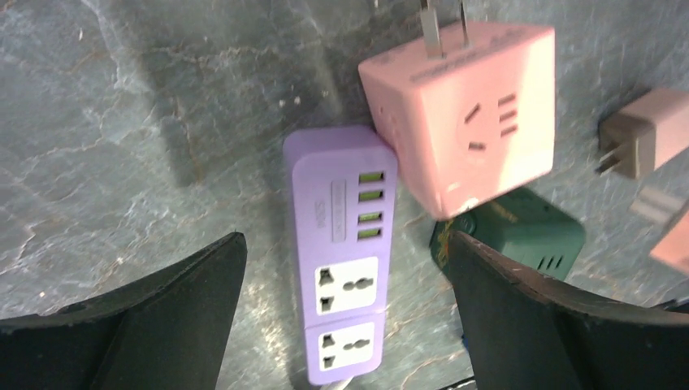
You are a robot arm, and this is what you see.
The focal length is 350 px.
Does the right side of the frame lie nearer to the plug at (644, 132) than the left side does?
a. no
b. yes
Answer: b.
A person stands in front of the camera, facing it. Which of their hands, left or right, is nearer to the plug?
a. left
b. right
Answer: a.
